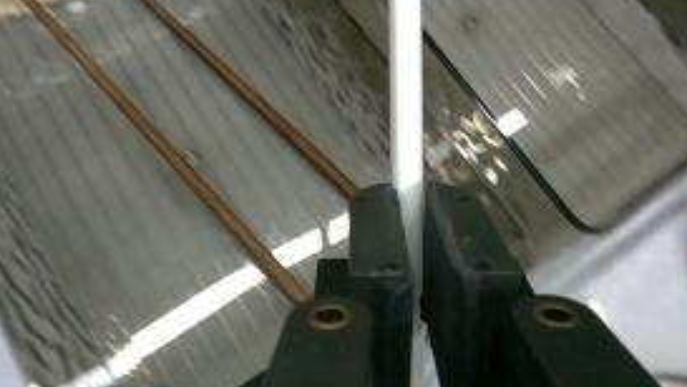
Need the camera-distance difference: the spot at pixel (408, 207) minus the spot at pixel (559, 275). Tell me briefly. Looks like -164 millimeters.
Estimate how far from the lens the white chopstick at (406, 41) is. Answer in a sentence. It's about 98 millimeters away.
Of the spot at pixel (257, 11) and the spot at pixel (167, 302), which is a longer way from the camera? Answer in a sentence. The spot at pixel (257, 11) lies farther out.
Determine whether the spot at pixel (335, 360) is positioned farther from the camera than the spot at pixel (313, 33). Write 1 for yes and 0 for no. 0
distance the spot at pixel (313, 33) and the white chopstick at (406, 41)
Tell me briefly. Approximately 186 millimeters.
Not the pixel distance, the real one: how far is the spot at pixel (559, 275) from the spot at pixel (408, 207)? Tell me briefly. Around 193 millimeters, point to point.
